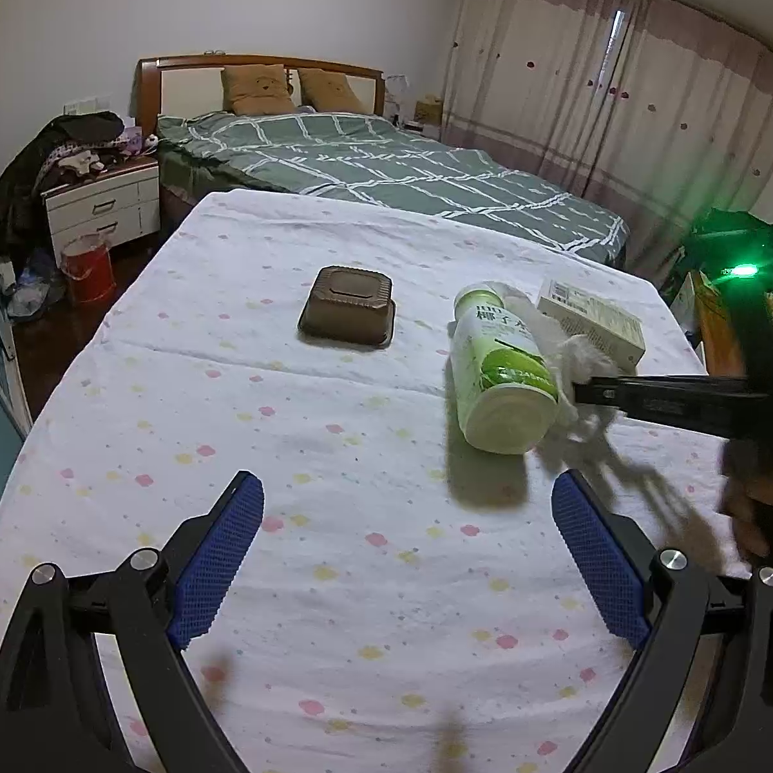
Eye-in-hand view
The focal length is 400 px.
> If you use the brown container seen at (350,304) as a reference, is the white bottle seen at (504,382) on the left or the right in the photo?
right
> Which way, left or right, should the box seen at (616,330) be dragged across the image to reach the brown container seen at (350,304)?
left
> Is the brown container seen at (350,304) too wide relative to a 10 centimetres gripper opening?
No
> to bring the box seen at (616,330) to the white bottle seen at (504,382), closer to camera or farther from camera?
closer
